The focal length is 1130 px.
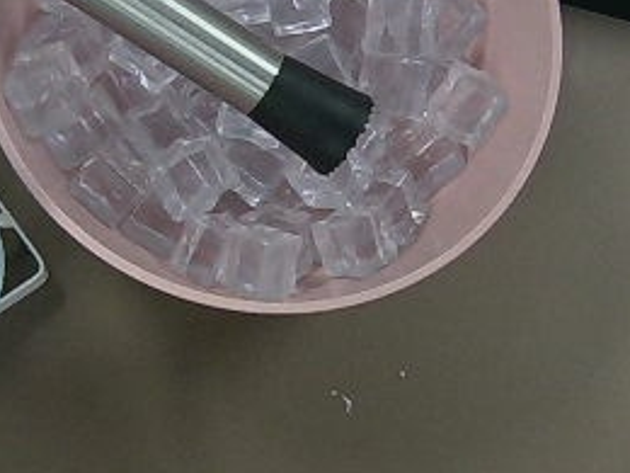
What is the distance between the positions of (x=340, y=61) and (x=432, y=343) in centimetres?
12.2

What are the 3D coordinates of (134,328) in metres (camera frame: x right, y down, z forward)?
(-0.071, 0.036, 0.447)

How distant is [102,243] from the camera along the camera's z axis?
360 mm

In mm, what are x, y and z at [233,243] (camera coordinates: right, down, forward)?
(-29, 3, 403)

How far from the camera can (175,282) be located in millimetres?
360

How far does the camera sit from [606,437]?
462 millimetres

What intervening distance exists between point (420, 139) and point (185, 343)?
12.3cm

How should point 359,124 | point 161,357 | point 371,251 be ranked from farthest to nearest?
point 161,357 > point 371,251 > point 359,124

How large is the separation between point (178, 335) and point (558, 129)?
186 mm

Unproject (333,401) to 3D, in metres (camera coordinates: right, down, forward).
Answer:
(0.007, 0.066, 0.451)

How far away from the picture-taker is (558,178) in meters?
0.484

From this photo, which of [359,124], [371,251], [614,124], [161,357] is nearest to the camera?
[359,124]

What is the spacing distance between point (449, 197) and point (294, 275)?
6.6 centimetres

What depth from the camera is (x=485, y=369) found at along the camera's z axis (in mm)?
462

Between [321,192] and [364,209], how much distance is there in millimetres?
17

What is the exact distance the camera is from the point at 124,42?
0.409 m

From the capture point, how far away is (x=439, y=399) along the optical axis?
457mm

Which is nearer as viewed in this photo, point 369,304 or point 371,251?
point 371,251

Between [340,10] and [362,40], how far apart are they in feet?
0.044

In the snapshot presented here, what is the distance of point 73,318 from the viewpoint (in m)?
0.445

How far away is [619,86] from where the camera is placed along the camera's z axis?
1.632 feet

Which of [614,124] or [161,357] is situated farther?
[614,124]
